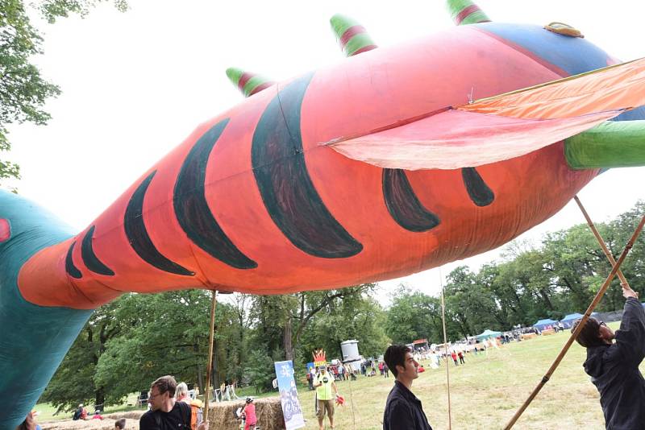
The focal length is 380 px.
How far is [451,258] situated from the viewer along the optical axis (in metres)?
2.12

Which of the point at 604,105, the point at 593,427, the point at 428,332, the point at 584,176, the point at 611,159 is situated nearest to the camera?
the point at 604,105

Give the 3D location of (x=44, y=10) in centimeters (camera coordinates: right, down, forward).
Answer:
(-512, -378, 702)

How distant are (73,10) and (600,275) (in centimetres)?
5063

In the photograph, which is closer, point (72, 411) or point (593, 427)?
point (593, 427)

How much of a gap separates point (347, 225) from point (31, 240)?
2.96 metres

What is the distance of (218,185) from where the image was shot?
2.08 m

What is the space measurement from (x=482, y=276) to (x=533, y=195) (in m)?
63.5

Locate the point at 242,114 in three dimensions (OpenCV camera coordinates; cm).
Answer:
(-48, -60, 228)

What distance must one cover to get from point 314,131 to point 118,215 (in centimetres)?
147

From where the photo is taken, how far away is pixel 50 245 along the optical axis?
319 cm

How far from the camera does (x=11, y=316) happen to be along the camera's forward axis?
2.99m

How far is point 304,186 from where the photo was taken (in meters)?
1.89

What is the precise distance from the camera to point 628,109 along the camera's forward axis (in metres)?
1.27

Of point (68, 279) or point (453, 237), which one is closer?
point (453, 237)

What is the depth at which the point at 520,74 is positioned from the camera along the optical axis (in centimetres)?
190

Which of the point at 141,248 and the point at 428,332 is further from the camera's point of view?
the point at 428,332

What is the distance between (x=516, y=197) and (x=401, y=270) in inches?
28.3

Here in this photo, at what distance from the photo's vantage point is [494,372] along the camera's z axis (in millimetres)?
12625

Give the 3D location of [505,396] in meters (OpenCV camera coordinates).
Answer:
(3.99, 3.96, 8.30)

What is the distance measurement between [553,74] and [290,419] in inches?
323

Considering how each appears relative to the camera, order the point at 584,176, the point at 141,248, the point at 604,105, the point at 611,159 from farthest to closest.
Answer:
1. the point at 141,248
2. the point at 584,176
3. the point at 611,159
4. the point at 604,105

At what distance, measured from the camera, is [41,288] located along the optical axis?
289 cm
